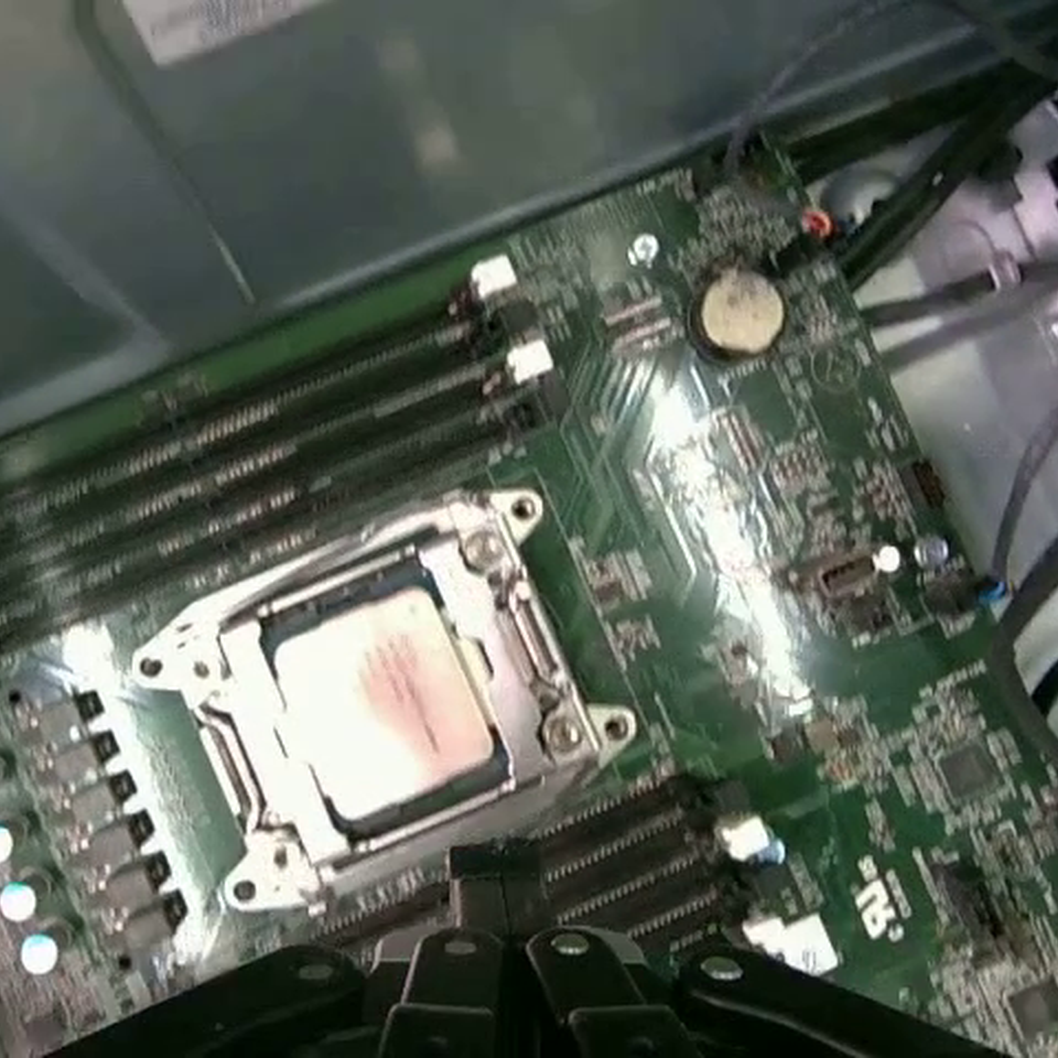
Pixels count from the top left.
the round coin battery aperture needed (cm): 2.0
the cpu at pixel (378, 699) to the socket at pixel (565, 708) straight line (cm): 4.3
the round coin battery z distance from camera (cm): 20.6
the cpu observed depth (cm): 19.7
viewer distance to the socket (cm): 20.1
